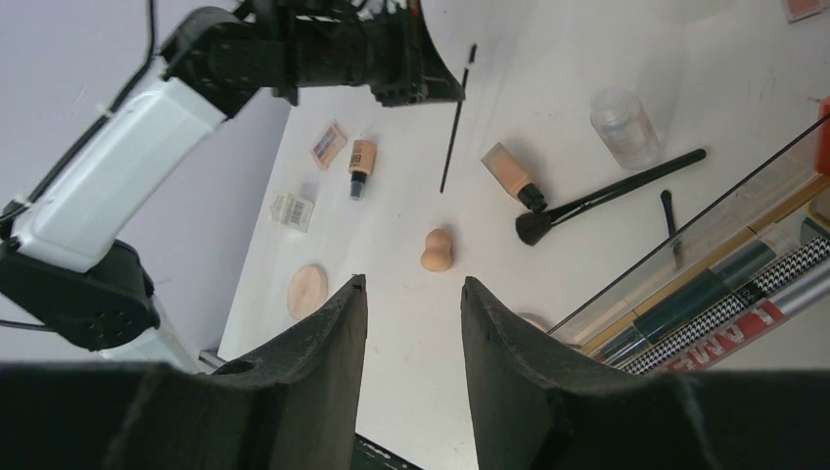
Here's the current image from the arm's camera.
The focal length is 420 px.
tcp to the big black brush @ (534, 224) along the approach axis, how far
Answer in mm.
214 mm

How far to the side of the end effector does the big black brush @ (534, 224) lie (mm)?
right 128 mm

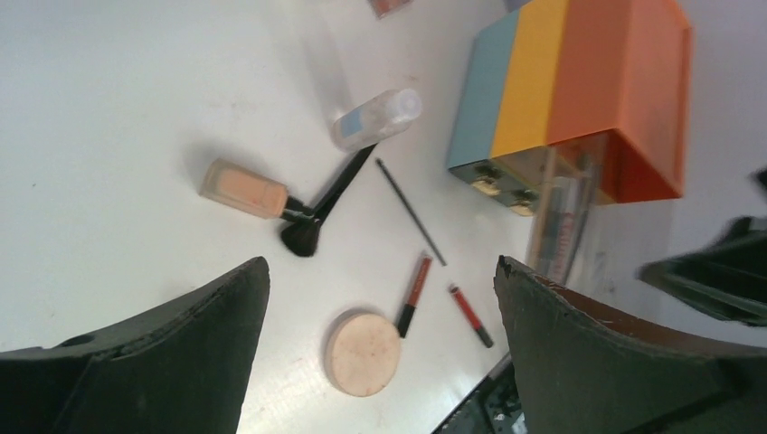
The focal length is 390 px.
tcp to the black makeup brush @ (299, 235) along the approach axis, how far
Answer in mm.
148 mm

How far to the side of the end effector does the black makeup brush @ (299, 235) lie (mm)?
left 82 mm

